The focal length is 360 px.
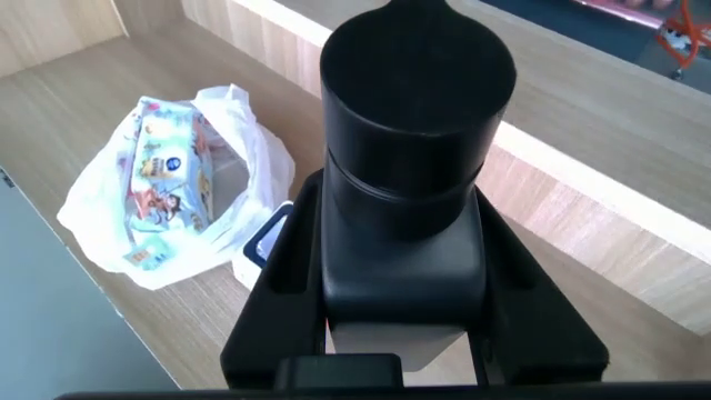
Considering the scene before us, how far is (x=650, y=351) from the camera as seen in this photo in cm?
47.4

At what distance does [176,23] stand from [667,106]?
0.926 metres

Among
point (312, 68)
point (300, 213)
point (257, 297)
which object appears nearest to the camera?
point (257, 297)

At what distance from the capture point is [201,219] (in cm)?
43.3

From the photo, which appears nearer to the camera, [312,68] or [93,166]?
[93,166]

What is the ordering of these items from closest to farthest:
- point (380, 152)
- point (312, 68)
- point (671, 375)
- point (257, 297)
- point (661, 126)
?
point (380, 152) < point (257, 297) < point (661, 126) < point (671, 375) < point (312, 68)

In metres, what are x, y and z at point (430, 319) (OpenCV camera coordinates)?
(0.018, 0.028, 0.083)

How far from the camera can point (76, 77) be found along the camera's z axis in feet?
2.248

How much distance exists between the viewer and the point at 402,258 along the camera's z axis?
0.268ft

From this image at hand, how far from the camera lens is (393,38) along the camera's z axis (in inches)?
2.57

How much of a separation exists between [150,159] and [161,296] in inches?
6.93

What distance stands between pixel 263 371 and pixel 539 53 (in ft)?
1.448

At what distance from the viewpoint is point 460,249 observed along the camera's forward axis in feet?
0.271

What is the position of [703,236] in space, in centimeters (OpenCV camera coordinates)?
(25.5, 2.8, 26.0)

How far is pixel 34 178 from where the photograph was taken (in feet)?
1.768

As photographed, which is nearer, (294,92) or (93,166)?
(93,166)

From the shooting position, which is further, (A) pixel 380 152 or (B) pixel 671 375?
(B) pixel 671 375

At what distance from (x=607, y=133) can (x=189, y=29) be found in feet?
2.820

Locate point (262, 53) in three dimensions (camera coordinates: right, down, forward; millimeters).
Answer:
(-193, -308, 769)

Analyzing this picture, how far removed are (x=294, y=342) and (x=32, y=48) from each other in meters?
0.928

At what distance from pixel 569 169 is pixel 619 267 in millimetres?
268

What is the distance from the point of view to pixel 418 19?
0.222 ft

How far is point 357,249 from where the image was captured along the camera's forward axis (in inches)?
3.25
